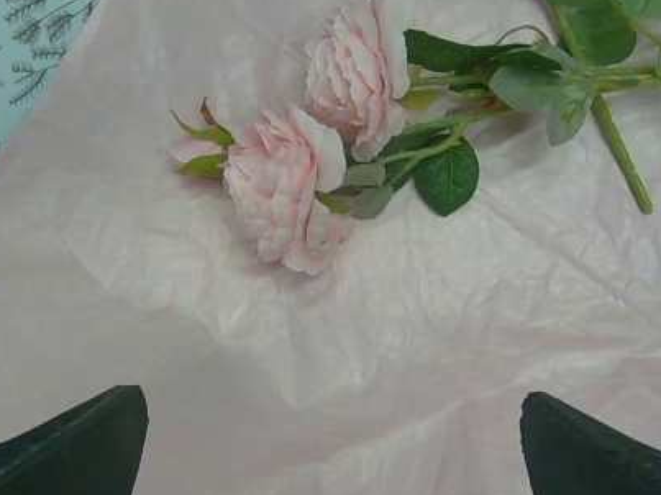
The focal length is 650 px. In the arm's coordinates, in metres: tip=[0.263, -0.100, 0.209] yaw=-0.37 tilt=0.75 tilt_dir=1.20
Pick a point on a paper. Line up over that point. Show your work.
Paper: at (333, 471)
Going straight down, the gripper lands at: (335, 315)
Error right in the picture ~ 0.000 m
Error up in the picture ~ -0.082 m
Picture right, in the arm's axes = (cos(yaw), sin(yaw)) = (cos(-0.37), sin(-0.37)) = (0.932, -0.362)
Picture up, in the arm's axes = (-sin(yaw), cos(yaw)) = (0.362, 0.932)
Move = error right * picture right + error up * picture up = 0.000 * (0.932, -0.362) + (-0.082) * (0.362, 0.932) = (-0.030, -0.076) m
Goal = tip + move = (0.263, -0.100) + (-0.030, -0.076) = (0.233, -0.176) m
Distance to move = sqrt((-0.030)**2 + (-0.076)**2) = 0.082 m
Lined up before moving (within 0.02 m)? 0.082 >= 0.02, so no
